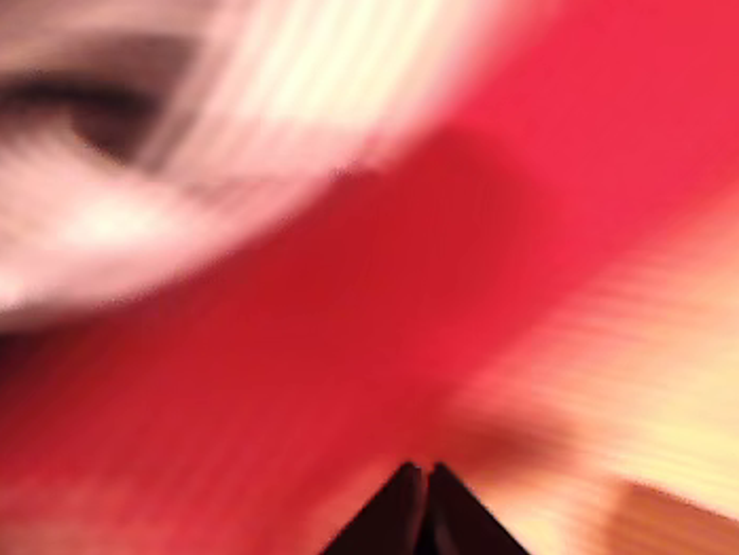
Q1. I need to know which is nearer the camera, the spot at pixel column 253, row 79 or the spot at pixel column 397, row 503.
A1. spot at pixel column 397, row 503

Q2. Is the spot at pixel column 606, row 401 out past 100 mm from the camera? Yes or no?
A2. yes

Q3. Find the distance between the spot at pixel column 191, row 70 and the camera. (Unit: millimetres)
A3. 181

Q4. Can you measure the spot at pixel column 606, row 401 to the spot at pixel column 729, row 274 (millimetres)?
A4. 29

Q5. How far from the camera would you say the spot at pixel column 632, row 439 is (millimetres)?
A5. 158

